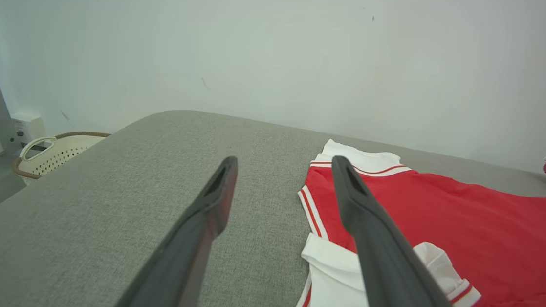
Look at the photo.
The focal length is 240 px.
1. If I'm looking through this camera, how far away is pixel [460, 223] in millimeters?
273
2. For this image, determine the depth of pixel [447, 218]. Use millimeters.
276
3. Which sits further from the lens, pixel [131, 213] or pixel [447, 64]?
pixel [447, 64]
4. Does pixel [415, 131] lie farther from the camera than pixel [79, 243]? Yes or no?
Yes.
